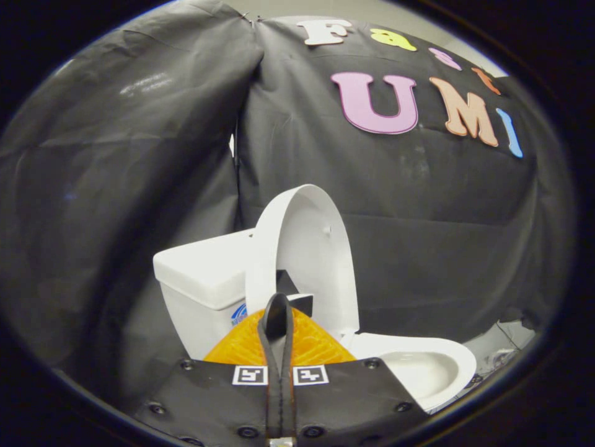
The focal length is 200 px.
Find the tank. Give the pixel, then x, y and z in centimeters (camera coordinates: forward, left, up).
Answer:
(204, 282), at (15.4, 7.9, -5.8)

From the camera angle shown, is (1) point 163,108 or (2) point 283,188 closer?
(1) point 163,108

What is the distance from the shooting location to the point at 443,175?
1.819ft

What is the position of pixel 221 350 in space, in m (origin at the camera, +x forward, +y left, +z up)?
(0.079, 0.038, -0.074)

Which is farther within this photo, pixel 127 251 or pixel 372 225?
pixel 372 225

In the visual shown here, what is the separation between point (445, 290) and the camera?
607 millimetres

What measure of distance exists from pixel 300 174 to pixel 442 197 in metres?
0.50

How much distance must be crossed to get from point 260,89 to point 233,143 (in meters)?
0.28

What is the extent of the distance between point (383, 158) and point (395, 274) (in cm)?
45.0

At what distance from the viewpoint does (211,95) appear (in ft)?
1.31

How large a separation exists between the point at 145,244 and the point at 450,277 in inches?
38.33

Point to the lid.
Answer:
(309, 248)

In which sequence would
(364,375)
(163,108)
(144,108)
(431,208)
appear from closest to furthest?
(364,375) → (144,108) → (163,108) → (431,208)

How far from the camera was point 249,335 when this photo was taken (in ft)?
0.32

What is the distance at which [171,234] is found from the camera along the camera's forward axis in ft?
1.30

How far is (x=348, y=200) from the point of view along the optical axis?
624mm

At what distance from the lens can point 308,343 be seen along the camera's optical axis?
0.296 feet

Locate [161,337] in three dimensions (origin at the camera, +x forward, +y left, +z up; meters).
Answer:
(0.286, 0.281, -0.272)

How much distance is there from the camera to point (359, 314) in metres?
0.66

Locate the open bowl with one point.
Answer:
(427, 365)
